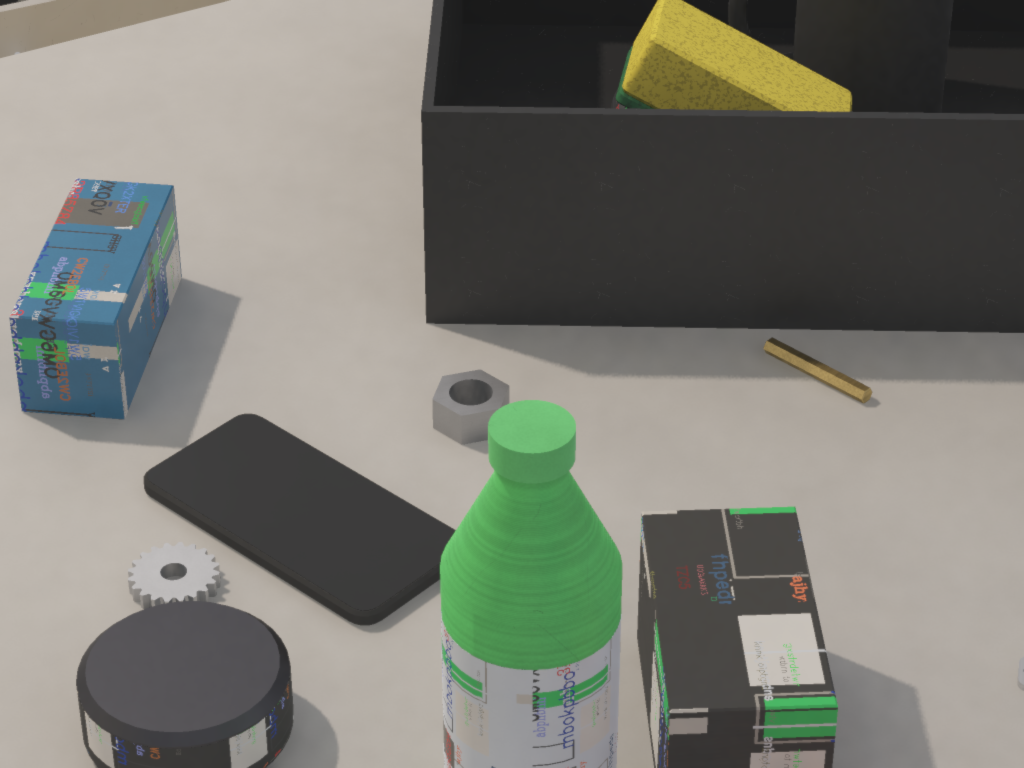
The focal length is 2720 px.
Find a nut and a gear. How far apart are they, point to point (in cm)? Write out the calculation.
Nut: at (467, 405), depth ≈ 125.0 cm
Gear: at (170, 564), depth ≈ 117.5 cm
Gap across the image ≈ 14.4 cm
Depth gap = 125.0 - 117.5 = 7.5 cm
Straight-line distance = sqrt(gap across the image^2 + depth gap^2) = sqrt(14.4^2 + 7.5^2) = 16.2 cm
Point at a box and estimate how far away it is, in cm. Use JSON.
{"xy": [732, 642], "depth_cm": 104.1}
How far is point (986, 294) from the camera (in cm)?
131.2
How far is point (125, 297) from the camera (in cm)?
125.3
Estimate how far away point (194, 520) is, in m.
1.20
